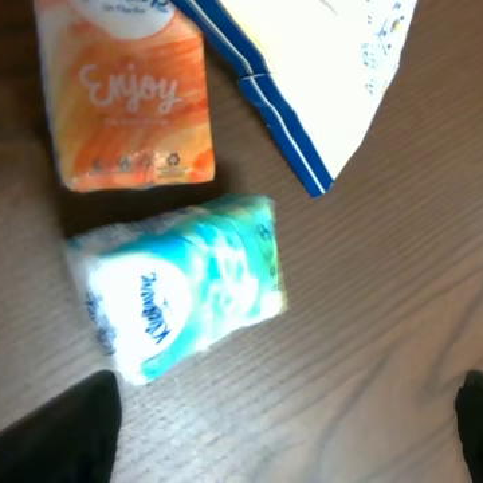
Robot, how far are your fingertips from the green packet? [centimetres] Number only.
=> 6.4
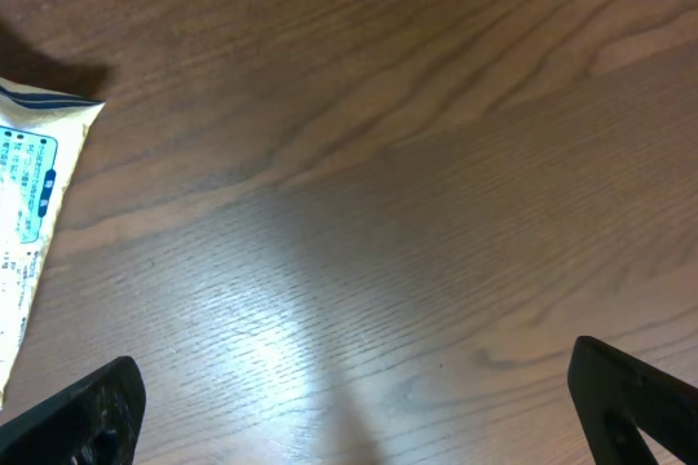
Robot, how far are your fingertips from the white pouch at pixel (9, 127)? [centimetres] Number only.
=> 20.4
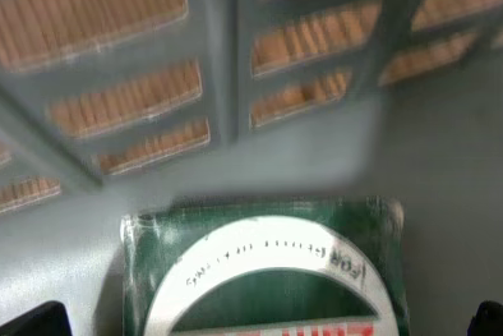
Robot, how far are your fingertips from the green packet? [centimetres] Number only.
=> 0.8
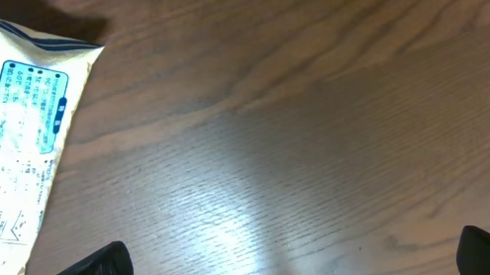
Robot, how far are your fingertips from the white pouch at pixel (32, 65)? [centimetres] Number only.
=> 20.3
